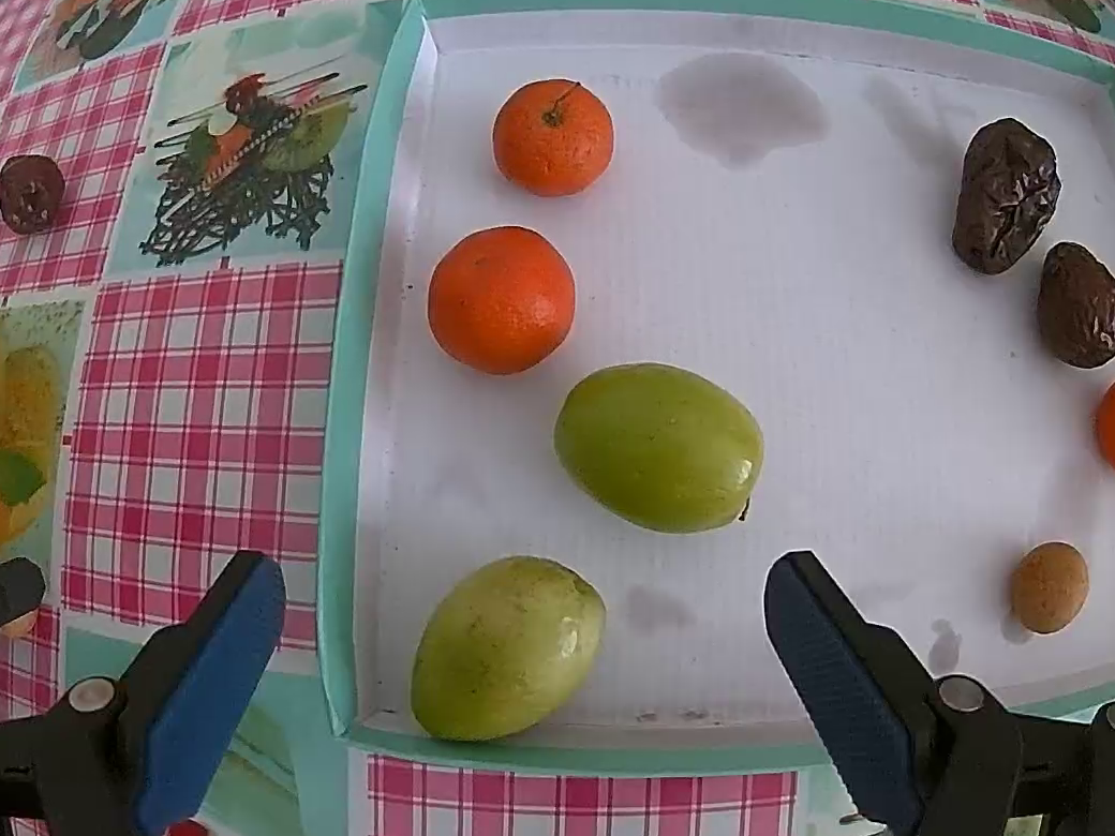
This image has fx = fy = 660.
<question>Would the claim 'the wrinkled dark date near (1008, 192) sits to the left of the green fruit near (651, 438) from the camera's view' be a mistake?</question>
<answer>yes</answer>
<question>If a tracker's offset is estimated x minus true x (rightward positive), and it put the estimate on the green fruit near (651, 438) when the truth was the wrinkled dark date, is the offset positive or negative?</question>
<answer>negative</answer>
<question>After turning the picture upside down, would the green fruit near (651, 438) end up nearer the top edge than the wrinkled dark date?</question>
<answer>yes</answer>
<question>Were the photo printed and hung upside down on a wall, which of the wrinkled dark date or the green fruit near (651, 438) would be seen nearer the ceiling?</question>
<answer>the green fruit</answer>
